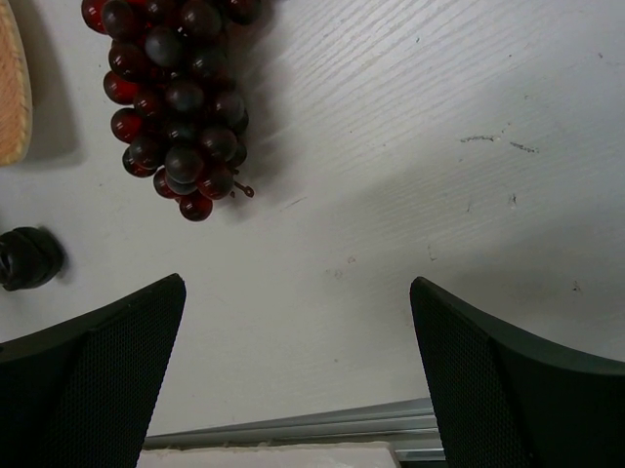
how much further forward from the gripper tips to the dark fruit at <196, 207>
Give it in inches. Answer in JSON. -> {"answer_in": 3}
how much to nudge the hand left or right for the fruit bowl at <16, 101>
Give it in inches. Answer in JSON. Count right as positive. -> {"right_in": -9}
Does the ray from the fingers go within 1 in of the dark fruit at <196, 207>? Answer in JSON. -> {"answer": false}
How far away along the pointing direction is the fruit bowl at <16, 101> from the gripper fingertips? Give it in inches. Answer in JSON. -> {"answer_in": 7}
